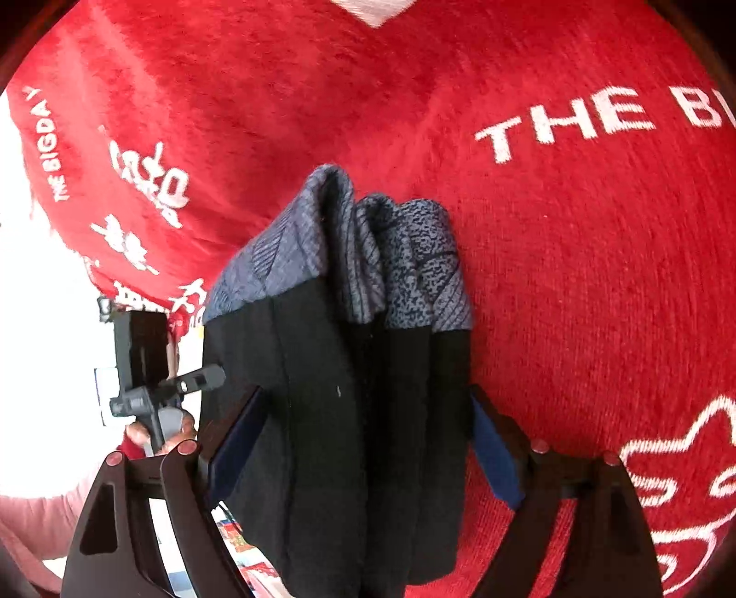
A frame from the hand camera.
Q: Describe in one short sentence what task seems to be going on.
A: Someone seems to be folding or picking up a garment with hand-held grippers.
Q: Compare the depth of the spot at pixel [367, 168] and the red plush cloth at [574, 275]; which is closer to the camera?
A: The red plush cloth at [574, 275]
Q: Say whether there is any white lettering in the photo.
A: Yes, there is white lettering.
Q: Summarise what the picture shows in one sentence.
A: A folded black garment with a grey-blue patterned band lies on a red cloth with white writing, with gripper jaws in the foreground and a hand holding another device at the left.
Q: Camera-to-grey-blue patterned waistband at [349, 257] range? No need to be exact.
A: 8 centimeters
